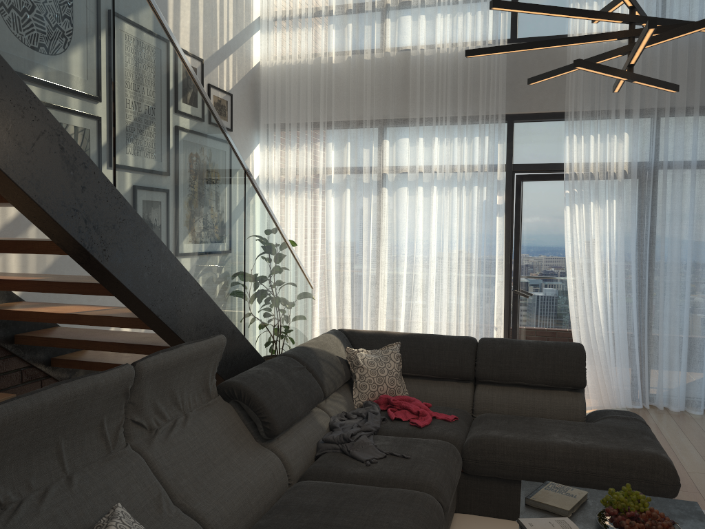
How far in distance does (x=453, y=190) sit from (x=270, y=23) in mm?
2341

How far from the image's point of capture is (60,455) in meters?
1.80

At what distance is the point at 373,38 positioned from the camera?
5.64 meters

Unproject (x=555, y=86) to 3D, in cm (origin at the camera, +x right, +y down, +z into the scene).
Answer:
(175, -153, 526)

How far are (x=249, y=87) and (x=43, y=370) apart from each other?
337 cm

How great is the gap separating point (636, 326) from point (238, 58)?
416 centimetres

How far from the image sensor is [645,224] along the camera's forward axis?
4.94 m

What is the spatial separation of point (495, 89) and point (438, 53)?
0.67 meters

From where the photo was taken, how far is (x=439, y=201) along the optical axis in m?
5.44

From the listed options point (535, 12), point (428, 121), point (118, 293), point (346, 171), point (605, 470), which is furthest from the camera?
point (346, 171)

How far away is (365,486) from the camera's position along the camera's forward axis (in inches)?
97.4

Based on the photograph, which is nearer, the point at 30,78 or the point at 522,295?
the point at 30,78

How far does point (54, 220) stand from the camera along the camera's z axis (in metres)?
1.90

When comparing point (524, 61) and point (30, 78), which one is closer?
point (30, 78)

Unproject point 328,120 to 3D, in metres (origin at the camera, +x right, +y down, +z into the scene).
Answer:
(-0.22, -1.36, 5.78)

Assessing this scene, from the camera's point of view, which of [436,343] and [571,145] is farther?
[571,145]

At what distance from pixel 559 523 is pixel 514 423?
1.05m

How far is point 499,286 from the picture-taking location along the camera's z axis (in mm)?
5298

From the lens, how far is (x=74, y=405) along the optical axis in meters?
1.80

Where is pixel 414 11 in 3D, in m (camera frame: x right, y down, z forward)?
(0.55, -2.24, 5.40)

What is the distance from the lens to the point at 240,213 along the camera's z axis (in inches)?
126

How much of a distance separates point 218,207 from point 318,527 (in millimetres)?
1556

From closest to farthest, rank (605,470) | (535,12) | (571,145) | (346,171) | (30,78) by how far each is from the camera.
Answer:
(30,78) < (535,12) < (605,470) < (571,145) < (346,171)
